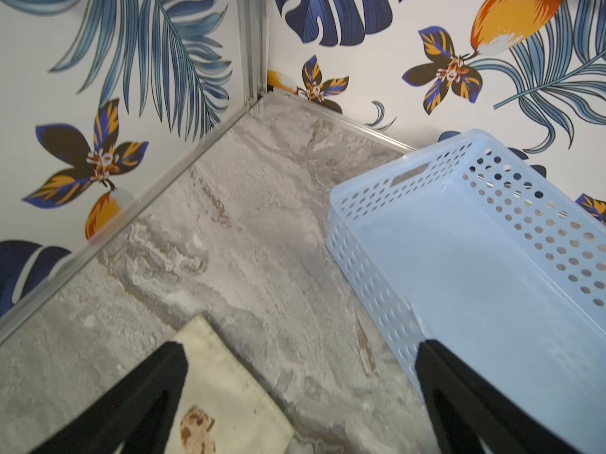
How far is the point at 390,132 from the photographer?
0.471 metres

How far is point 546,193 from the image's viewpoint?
0.291 m

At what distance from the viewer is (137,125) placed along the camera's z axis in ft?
1.004

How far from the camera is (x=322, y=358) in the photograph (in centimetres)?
25.0

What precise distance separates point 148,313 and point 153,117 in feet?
0.741

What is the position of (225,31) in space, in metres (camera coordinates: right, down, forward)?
(-0.118, -0.279, 0.374)

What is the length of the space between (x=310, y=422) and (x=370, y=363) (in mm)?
74

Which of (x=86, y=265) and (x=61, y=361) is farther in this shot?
(x=86, y=265)

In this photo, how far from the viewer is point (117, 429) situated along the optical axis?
0.069 meters

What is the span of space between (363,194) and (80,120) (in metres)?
0.302

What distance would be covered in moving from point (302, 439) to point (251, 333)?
0.295 feet

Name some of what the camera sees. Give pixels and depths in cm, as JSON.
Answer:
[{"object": "cream glove", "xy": [219, 392], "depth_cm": 22.1}, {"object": "basket", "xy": [495, 275], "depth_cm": 32.1}]

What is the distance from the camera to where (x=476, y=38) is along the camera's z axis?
1.082 feet

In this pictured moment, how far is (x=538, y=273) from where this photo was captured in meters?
0.331

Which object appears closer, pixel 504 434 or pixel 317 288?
pixel 504 434

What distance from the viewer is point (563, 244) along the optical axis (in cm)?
30.4

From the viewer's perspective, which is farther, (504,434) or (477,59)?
(477,59)

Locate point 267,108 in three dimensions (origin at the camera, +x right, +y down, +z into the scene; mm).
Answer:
(-63, -197, 442)
